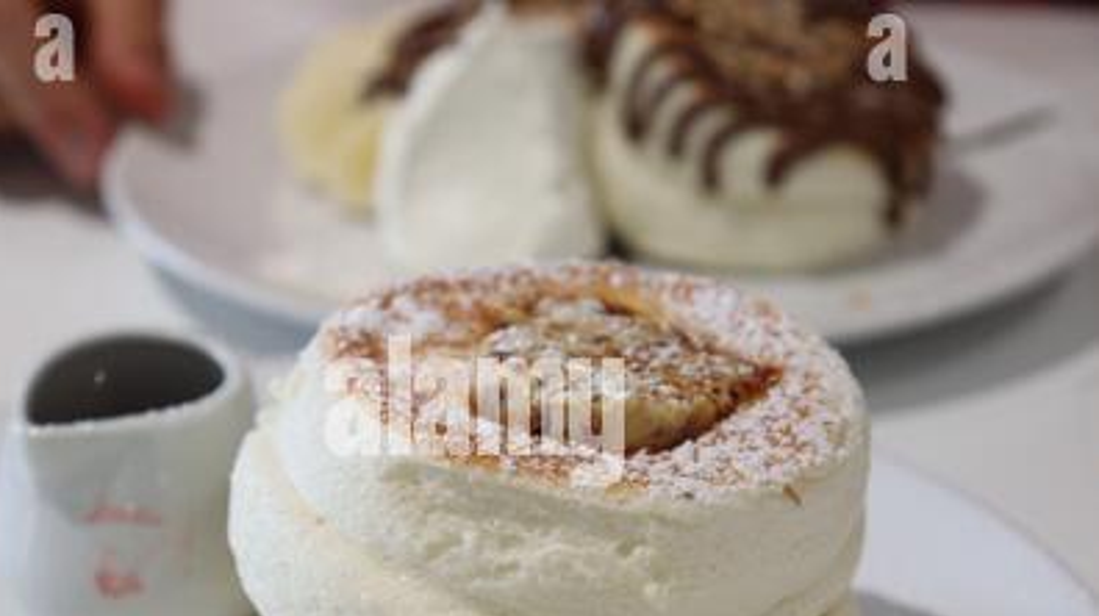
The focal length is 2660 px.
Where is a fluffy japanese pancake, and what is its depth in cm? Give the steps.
Position in the image: (553, 509)
Endpoints: (231, 531), (864, 459)
Size in pixels = sqrt((864 - 231)^2 + (531 - 459)^2) = 637 px
Real size: about 10.3 cm
Depth = focal length * real size / size in pixels = 2660 * 10.3 / 637 = 43.0 cm
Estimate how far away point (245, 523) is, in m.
0.453
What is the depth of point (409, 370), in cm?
44.8
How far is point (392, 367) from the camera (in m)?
0.449
